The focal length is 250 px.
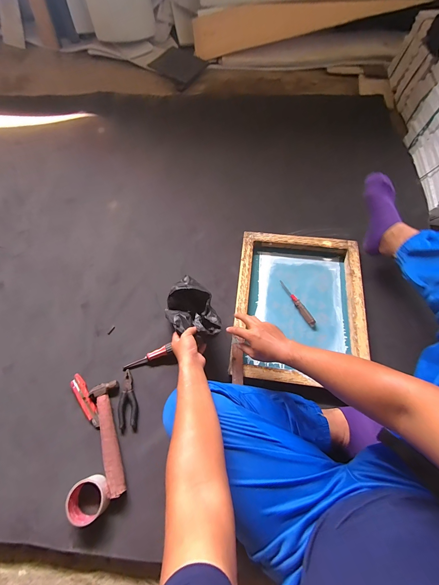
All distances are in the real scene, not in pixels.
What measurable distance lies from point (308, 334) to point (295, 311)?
0.08m

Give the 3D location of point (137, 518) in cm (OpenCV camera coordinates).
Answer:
(-19.3, 53.0, 58.5)

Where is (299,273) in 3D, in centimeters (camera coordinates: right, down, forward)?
(25.5, -6.1, 79.8)

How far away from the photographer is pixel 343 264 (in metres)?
0.81

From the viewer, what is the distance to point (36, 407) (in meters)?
0.69

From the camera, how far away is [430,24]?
36.38 inches

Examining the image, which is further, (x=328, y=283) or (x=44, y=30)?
(x=44, y=30)

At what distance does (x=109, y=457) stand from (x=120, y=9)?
192.9 cm

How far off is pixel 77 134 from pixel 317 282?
1.17 metres

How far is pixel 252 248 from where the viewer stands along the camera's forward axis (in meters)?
0.82

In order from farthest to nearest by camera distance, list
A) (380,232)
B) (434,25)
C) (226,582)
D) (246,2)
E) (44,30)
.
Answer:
(44,30) > (246,2) > (434,25) > (380,232) > (226,582)

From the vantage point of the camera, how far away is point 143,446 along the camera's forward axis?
649 mm

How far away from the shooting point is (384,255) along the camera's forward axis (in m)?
0.70

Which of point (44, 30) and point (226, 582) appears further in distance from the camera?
point (44, 30)

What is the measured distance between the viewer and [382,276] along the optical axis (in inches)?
28.71

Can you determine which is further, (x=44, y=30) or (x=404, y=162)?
(x=44, y=30)

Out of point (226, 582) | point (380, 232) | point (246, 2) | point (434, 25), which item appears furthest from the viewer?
point (246, 2)

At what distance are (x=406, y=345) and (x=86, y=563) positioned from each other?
0.90 metres

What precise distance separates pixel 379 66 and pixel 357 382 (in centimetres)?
146.7

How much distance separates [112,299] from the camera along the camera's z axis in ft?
2.64

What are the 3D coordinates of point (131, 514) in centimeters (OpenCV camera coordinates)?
(-20.8, 52.3, 58.8)

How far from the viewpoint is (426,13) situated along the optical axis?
3.072ft

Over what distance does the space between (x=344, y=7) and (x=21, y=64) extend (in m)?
1.59
